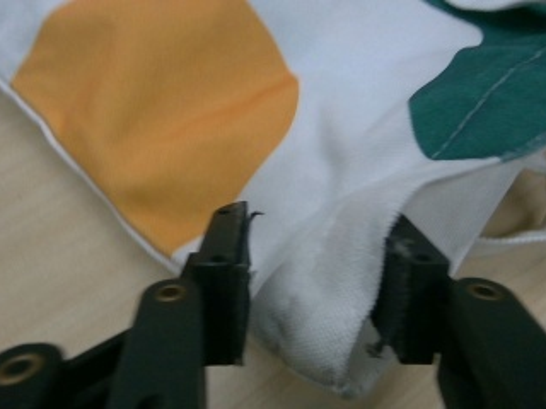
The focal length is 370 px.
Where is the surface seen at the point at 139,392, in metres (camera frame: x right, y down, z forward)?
(-0.018, 0.025, 0.050)

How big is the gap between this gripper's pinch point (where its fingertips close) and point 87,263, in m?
0.108

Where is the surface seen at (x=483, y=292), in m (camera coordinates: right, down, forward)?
(0.039, 0.016, 0.069)

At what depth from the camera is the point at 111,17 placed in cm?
19.4

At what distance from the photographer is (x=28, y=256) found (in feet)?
0.549

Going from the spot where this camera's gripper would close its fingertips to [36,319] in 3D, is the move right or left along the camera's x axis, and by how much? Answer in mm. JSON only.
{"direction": "left", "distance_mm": 110}

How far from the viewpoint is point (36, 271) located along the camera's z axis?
0.538 ft

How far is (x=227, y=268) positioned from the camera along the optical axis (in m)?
0.077

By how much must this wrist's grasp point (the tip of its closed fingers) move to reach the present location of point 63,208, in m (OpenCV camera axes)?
(-0.111, -0.005, 0.064)

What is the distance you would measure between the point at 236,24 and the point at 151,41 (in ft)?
0.152

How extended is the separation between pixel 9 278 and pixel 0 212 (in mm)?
36

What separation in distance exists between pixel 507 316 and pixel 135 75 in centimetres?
19.1

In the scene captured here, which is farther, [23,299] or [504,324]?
[23,299]

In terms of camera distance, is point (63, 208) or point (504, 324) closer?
point (504, 324)

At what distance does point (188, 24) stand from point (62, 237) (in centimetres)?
12.5

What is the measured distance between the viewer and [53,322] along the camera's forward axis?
0.154 m

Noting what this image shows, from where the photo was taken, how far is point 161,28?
0.194 m

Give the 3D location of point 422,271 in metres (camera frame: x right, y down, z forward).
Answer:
(0.030, 0.014, 0.074)

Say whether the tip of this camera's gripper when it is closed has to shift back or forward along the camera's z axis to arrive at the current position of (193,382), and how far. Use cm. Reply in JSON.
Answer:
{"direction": "back", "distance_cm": 6.2}

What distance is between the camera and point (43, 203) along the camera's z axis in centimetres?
17.9

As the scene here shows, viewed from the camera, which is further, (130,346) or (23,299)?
(23,299)

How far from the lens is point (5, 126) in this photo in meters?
0.202

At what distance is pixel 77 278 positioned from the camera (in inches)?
6.39

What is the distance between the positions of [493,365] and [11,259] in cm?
18.9

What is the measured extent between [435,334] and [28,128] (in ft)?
0.720
